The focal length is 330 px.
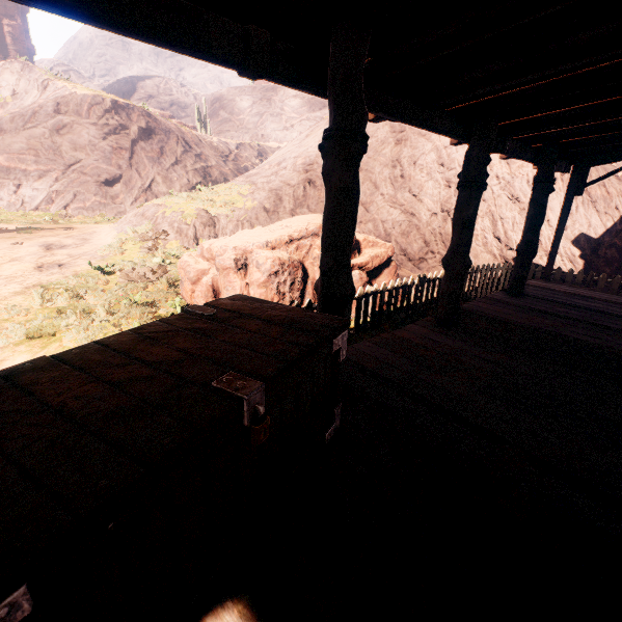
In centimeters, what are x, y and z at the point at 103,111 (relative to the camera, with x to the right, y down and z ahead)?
(-1715, -1643, 2743)

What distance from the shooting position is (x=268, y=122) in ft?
170

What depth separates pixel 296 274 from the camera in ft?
22.0

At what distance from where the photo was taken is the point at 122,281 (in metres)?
8.81

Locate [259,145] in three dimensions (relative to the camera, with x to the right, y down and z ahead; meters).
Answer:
(-6.90, -21.83, 43.69)

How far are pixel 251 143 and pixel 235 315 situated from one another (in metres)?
46.5

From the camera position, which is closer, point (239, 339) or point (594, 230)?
point (239, 339)

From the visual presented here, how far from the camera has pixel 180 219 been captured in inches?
573

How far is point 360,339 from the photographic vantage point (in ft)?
20.5

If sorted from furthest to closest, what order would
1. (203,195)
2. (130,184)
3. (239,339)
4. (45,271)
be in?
1. (130,184)
2. (203,195)
3. (45,271)
4. (239,339)

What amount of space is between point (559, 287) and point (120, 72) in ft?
319

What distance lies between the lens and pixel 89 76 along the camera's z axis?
7008 cm

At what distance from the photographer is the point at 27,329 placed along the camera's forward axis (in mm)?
5827

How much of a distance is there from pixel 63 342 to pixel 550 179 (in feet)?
28.3

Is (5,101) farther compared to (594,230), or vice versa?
(5,101)

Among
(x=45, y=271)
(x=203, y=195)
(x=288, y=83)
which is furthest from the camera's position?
(x=203, y=195)

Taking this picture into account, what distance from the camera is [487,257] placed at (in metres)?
11.5

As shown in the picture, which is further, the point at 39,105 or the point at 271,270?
the point at 39,105

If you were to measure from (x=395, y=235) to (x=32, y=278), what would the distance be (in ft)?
37.7

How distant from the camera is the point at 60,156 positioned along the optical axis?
2502cm

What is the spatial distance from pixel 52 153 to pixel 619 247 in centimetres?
3444

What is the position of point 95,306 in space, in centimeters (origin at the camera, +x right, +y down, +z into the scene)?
(-455, -9, 708)

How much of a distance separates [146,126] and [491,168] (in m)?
30.2
